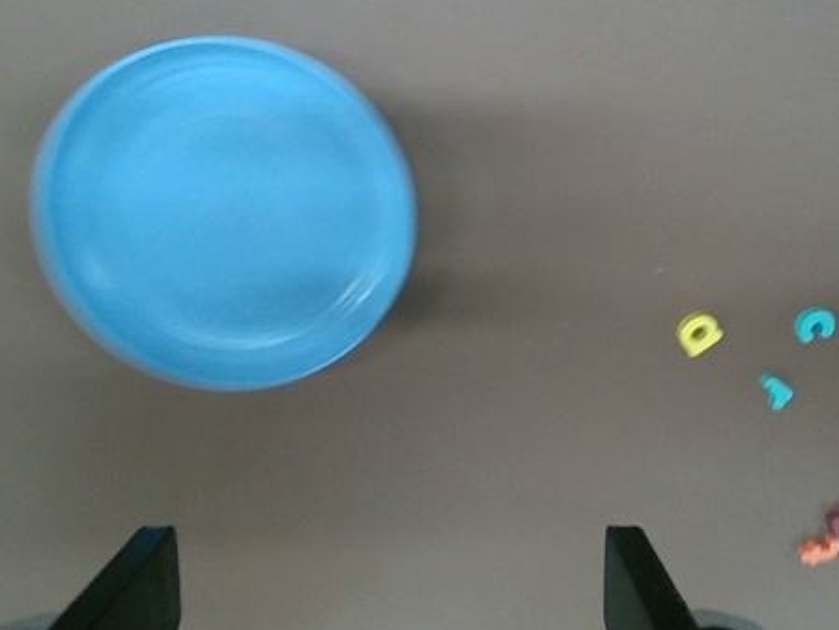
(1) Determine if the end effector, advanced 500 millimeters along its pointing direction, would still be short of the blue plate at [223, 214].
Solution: Nope
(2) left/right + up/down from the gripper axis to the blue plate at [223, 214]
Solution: 0.112 meters to the left, then 0.071 meters up
